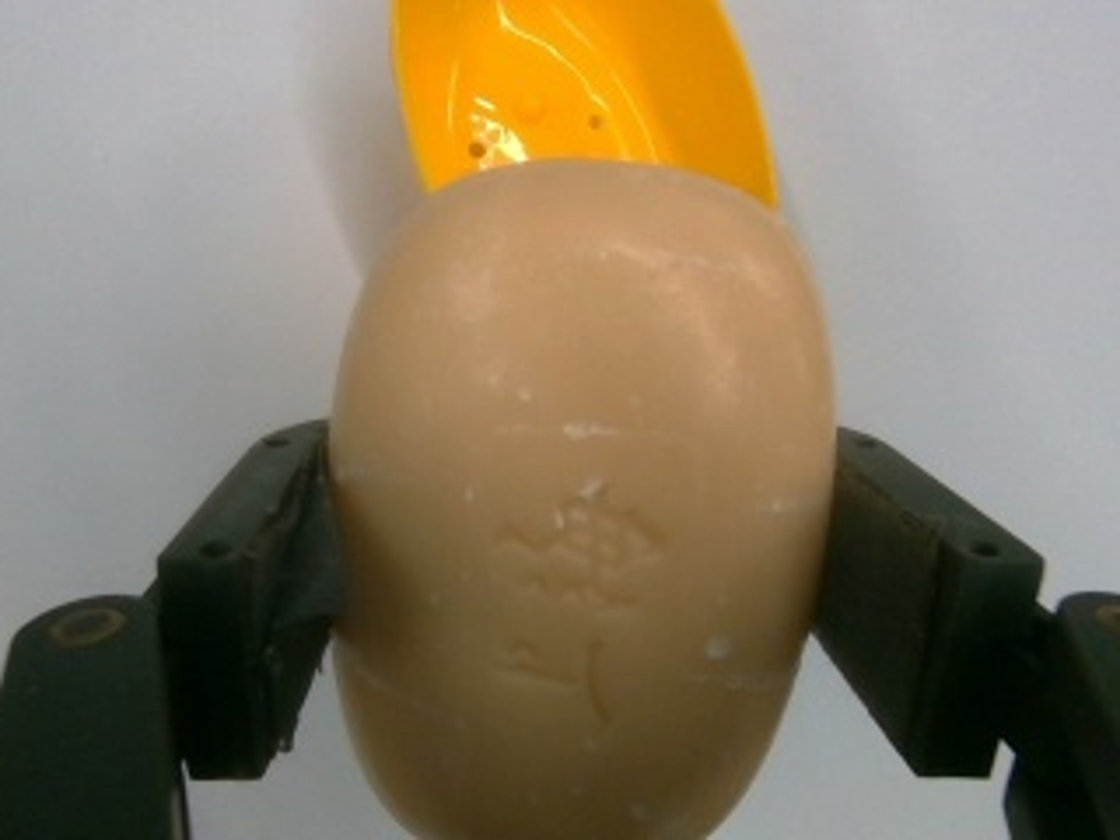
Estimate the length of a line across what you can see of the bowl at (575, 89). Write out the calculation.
True span: about 7.5 cm
Edges: (404, 103), (757, 103)
Span in pixels = 757 - 404 = 353 px
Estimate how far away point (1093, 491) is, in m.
0.230
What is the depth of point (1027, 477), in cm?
22.7
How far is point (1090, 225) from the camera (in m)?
0.235
